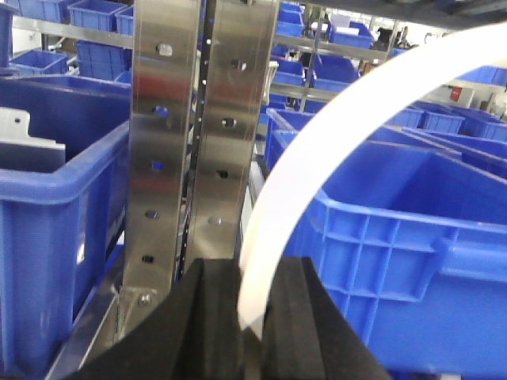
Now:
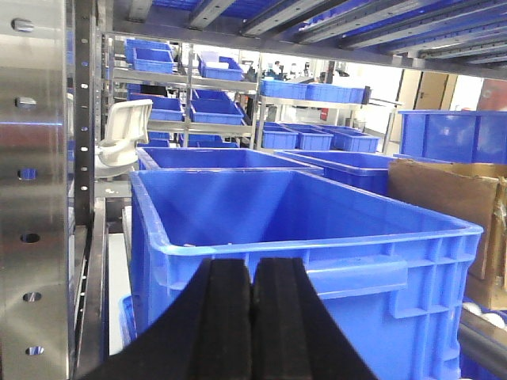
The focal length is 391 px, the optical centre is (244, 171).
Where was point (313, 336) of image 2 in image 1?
on the gripper
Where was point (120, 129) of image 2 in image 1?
hidden
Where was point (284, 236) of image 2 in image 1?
hidden
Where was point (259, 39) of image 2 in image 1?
[409, 7]
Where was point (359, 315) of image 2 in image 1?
[494, 300]
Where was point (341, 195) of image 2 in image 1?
[483, 183]
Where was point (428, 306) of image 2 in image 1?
out of view
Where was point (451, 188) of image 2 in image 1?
out of view
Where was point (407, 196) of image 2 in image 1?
out of view
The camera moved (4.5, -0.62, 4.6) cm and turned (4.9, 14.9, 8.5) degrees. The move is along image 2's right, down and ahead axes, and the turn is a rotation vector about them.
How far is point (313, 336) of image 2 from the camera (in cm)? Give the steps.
Match in image 1: it moves with the camera, so can't triangulate
Estimated depth: about 8.1 cm
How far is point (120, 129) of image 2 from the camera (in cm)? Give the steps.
Match in image 1: hidden, so can't triangulate
Estimated depth: about 233.4 cm
